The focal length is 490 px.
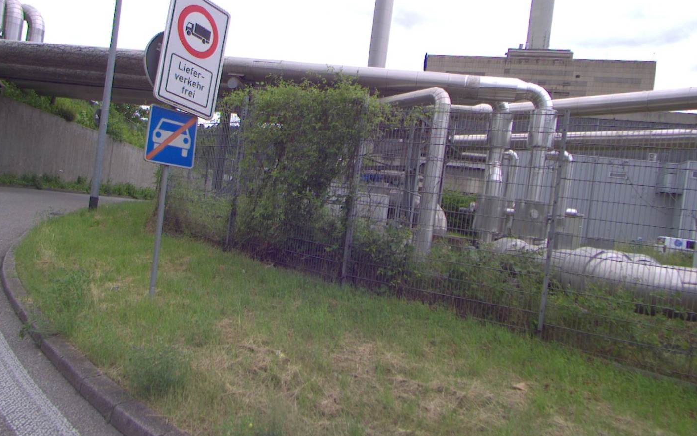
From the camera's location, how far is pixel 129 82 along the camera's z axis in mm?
20151

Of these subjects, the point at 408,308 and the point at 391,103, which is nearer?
the point at 408,308

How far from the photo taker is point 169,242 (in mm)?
8714

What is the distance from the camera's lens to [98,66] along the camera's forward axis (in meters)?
18.1

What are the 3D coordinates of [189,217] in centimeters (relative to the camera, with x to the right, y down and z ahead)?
(-307, -1, 923)

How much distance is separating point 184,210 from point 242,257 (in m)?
2.62

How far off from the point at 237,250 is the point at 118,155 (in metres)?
28.1

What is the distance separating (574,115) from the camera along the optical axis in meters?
5.68

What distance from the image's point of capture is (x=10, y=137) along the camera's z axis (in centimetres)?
2307

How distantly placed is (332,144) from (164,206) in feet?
15.0

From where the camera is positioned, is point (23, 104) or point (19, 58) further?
point (23, 104)

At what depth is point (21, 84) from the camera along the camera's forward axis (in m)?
24.7

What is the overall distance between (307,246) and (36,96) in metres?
25.2

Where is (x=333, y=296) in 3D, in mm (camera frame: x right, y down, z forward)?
(-200, 946, 6134)

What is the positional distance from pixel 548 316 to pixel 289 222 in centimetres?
380

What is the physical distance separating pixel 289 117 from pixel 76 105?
30.5m

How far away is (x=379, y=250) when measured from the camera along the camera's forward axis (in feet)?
21.5

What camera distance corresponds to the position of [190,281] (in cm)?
643

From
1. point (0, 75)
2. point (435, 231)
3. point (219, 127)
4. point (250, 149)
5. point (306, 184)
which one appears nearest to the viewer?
point (306, 184)

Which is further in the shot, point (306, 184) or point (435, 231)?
point (435, 231)

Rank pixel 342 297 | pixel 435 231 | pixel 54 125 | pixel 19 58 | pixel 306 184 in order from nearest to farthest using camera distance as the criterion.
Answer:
pixel 342 297
pixel 306 184
pixel 435 231
pixel 19 58
pixel 54 125

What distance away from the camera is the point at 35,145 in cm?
2465

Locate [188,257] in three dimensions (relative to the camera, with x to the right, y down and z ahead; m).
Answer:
(-2.51, 0.59, 7.54)
